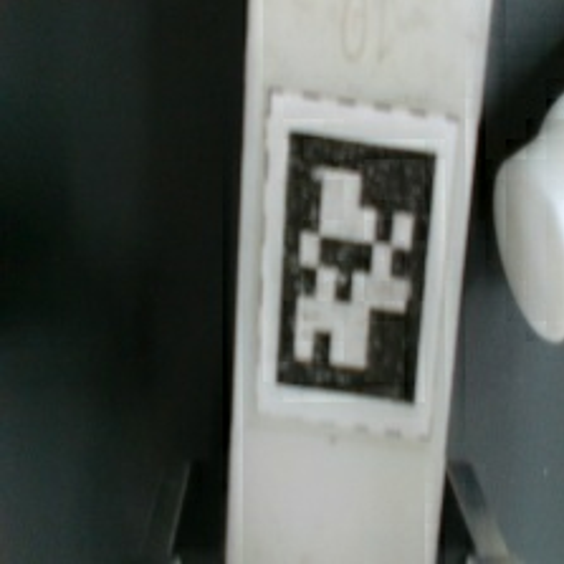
how far is the white leg at <355, 150> from the spot at pixel <208, 102> in real life
Answer in cm. Tell me briefly. About 4 cm apart.
Say how far the spot at pixel <67, 94> is from the spot at pixel <142, 357>. Answer in cm. Tell me briefly. I get 3 cm.
farther from camera: the white leg at <355, 150> than the spot at pixel <208, 102>? Write 1 for yes and 0 for no. 0
What depth does the camera see the spot at pixel <59, 193> at, in cm? Tell me briefly. Maybe 8 cm.
Distance from camera to the spot at pixel <539, 469>: does it exceed 20 cm? Write 1 for yes and 0 for no. 0
camera to the spot at pixel <94, 537> distance pls
Answer in cm. Tell me briefly. Somewhere near 9 cm.
Along the viewing direction, how far away is the spot at pixel <67, 94>, in cm? Tell me briefly. The spot at pixel <67, 94> sits about 8 cm away.
Tell me the distance between the camera and the spot at pixel <142, 357>. Answer in cm. Tell me briefly. 8 cm from the camera.
